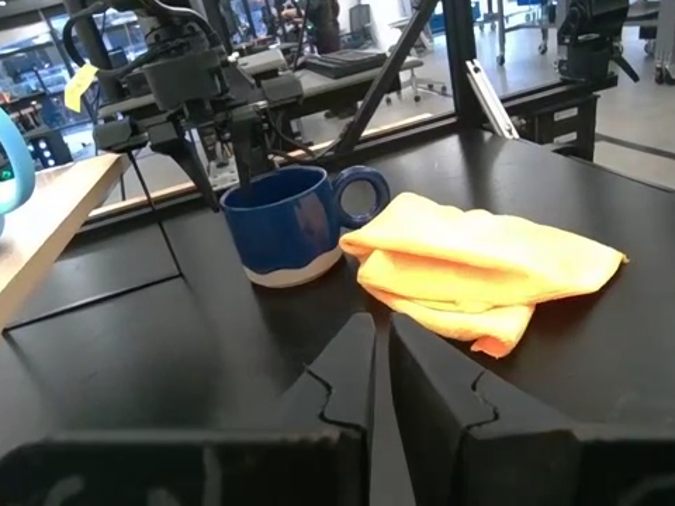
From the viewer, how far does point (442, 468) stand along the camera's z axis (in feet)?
0.223

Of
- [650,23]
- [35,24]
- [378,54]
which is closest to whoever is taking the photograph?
[378,54]

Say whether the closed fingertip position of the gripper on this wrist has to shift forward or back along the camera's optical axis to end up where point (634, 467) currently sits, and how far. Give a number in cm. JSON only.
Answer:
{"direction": "back", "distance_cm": 7.4}

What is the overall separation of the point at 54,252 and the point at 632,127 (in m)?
3.401

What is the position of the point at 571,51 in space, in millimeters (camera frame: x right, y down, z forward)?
(402, -346, 775)

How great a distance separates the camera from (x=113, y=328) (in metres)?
0.436

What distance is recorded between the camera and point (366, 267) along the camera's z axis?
364 mm

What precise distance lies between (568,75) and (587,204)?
0.486m

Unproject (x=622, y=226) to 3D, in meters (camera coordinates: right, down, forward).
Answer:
(0.244, -0.022, 0.386)

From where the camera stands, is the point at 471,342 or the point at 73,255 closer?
the point at 471,342

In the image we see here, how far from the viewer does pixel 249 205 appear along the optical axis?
461 mm

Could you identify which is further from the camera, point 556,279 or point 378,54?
point 378,54

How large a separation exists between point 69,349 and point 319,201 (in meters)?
0.271

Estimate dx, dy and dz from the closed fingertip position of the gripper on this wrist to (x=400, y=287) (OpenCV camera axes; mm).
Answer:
(37, 6, 240)

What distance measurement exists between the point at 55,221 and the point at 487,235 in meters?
0.294

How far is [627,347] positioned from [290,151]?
593 millimetres

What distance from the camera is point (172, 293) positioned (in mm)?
472

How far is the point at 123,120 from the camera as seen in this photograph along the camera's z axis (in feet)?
1.237

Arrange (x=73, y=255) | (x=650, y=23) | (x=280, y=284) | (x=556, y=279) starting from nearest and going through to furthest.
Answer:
(x=556, y=279), (x=280, y=284), (x=73, y=255), (x=650, y=23)

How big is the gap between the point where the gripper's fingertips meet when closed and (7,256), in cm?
22.1

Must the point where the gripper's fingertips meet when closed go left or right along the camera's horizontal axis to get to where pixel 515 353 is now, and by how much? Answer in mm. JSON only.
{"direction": "right", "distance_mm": 103}

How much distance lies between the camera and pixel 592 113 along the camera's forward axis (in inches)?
30.92

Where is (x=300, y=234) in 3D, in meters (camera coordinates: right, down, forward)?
(-0.033, -0.017, 0.400)

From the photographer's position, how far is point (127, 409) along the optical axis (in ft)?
1.081

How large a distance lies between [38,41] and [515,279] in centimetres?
576.2

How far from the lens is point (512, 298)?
0.307 meters

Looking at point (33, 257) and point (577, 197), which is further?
point (577, 197)
